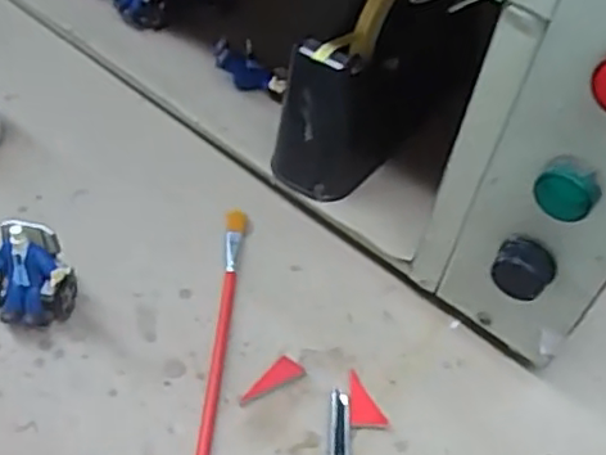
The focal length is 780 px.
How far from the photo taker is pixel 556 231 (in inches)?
15.26

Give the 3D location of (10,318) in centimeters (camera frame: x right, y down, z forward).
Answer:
(-18.1, 5.6, 48.5)

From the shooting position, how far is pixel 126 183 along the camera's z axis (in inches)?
22.36

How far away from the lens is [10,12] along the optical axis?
70.3cm

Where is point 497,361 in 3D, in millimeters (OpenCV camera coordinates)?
(121, 83, 478)

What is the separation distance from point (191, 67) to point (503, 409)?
342 millimetres

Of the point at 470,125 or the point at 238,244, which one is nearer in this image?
the point at 470,125

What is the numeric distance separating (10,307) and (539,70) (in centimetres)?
34.2

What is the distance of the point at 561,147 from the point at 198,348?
0.837ft

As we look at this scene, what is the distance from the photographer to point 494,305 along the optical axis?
0.457 meters

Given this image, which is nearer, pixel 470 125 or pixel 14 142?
pixel 470 125

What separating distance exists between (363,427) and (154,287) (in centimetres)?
16.3

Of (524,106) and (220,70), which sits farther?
(220,70)

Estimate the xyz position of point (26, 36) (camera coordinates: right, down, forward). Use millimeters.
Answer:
(-242, -167, 684)

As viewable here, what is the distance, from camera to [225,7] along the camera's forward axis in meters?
0.679

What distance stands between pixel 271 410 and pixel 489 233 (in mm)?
163

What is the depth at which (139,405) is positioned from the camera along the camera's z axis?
46.1cm

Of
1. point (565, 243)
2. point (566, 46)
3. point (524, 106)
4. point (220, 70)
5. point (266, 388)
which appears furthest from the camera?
point (220, 70)

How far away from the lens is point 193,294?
50.8 centimetres

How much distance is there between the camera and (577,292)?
40.6cm

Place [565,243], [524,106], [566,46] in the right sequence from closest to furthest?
[566,46] < [524,106] < [565,243]

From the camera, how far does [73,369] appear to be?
0.476m

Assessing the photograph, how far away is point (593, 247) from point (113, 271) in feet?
0.995
